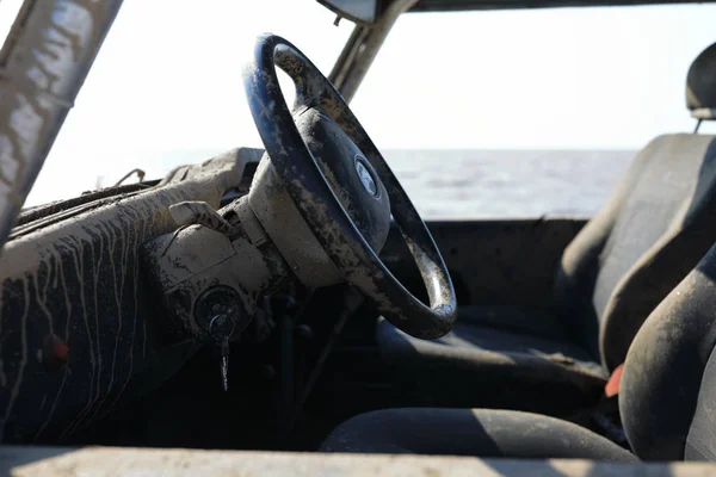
Q1. Need to know how long the steering wheel is before moving on. Measure in centimetres. No need to be exact. Digits only.
A1. 38

Q2. In this picture, how far from the camera is the seat cushion at pixel (471, 434)? Measure in centimetres. No need to be exact. Digits only.
A2. 138

Q3. What distance is the steering wheel from the camera at? Measure in centimetres. No need to be exact. Digits only.
A3. 129

